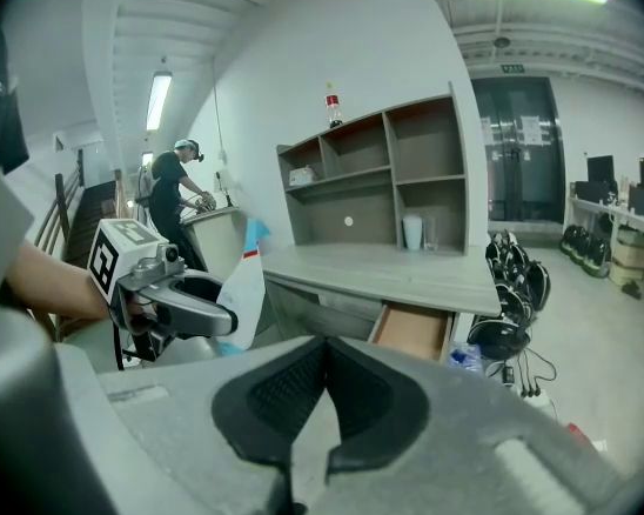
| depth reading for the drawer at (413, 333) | 0.455 metres |
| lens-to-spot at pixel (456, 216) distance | 0.604 metres |
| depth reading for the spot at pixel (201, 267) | 1.408 metres |
